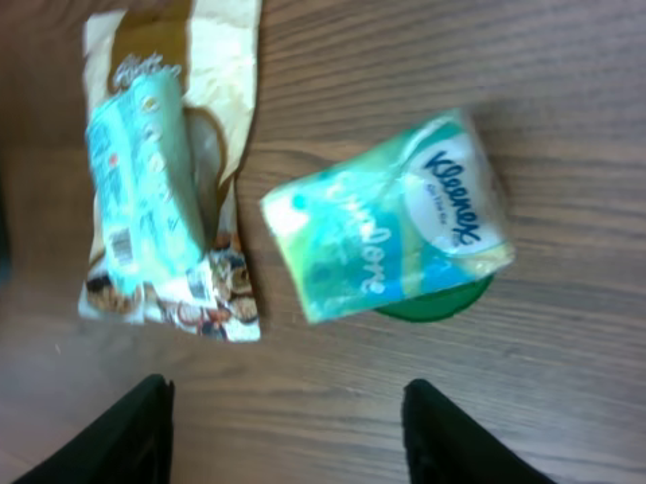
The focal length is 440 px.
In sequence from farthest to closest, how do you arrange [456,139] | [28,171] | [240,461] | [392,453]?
1. [28,171]
2. [240,461]
3. [392,453]
4. [456,139]

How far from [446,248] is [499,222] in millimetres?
18

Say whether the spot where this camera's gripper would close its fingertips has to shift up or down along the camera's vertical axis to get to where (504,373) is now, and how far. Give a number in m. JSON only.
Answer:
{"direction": "down", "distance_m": 0.039}

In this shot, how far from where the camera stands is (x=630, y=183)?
20.9 cm

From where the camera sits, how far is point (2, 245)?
0.407 meters

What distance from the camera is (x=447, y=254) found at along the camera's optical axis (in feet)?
0.448

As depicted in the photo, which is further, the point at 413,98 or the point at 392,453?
the point at 392,453

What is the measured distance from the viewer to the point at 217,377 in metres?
0.339

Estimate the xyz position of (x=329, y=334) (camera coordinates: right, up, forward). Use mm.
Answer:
(4, -61, 290)

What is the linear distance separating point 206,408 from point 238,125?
0.747 ft

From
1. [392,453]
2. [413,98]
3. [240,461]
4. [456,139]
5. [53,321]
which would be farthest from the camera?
[53,321]

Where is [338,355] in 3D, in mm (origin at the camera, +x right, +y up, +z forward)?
(10, -75, 291)

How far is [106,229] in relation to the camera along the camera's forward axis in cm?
26.3

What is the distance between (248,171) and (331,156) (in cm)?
6.1

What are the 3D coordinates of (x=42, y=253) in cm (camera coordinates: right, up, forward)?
(-26.5, -1.1, 39.6)

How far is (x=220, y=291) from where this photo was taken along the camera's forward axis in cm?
28.0

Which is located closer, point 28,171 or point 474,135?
point 474,135

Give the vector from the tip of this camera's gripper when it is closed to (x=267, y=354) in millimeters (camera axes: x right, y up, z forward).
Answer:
(-35, -47, 220)

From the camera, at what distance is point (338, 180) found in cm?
14.5

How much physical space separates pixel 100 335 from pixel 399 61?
0.340 meters

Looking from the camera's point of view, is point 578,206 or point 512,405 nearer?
point 578,206

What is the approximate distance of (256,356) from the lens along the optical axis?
0.319 meters

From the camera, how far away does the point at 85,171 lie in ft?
1.147

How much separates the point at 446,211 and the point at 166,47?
22.5cm

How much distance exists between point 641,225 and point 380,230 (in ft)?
0.481

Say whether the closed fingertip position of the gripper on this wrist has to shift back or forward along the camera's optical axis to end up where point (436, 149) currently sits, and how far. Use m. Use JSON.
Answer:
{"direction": "forward", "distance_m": 0.038}

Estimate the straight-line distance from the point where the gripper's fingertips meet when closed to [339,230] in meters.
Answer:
0.067
